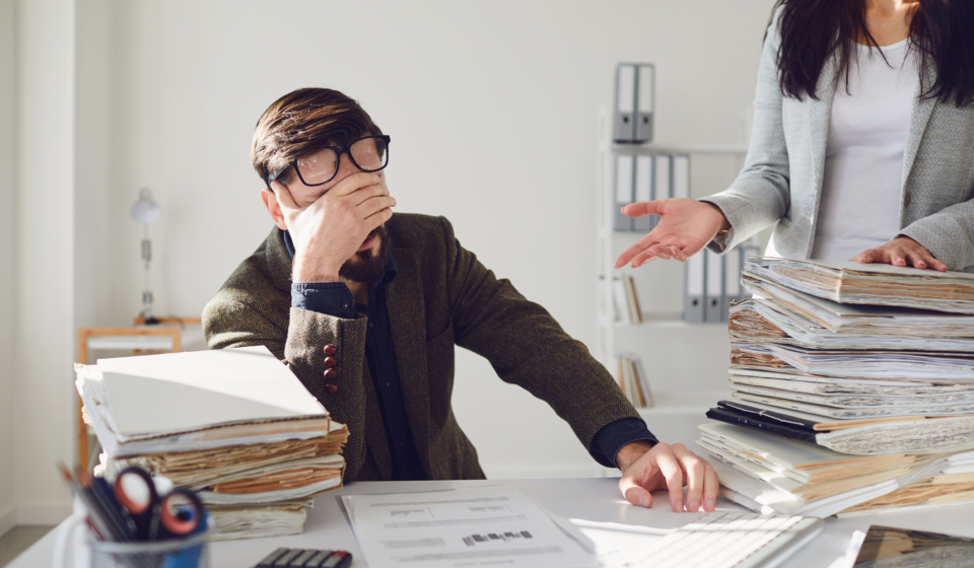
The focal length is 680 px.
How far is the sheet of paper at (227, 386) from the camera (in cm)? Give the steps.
Edges: (108, 403), (303, 384)
Actual size ≈ 19.4 cm
Apparent size = sqrt((303 - 108)^2 + (403 - 384)^2) = 196 px
Distance from the camera = focal length * actual size / apparent size = 680 * 19.4 / 196 = 67.3 cm
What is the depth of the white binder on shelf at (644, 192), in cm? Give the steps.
Edges: (646, 154), (643, 231)
Actual size ≈ 31.9 cm
Apparent size = sqrt((646 - 643)^2 + (231 - 154)^2) = 77 px
Distance from the camera = focal length * actual size / apparent size = 680 * 31.9 / 77 = 281.7 cm
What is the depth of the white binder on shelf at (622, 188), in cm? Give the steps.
Edges: (624, 154), (623, 231)
Actual size ≈ 31.9 cm
Apparent size = sqrt((624 - 623)^2 + (231 - 154)^2) = 77 px
Distance from the camera = focal length * actual size / apparent size = 680 * 31.9 / 77 = 281.7 cm
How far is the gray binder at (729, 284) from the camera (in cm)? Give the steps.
Edges: (730, 250), (727, 320)
Actual size ≈ 29.0 cm
Apparent size = sqrt((730 - 727)^2 + (320 - 250)^2) = 70 px
Distance from the camera = focal length * actual size / apparent size = 680 * 29.0 / 70 = 281.7 cm
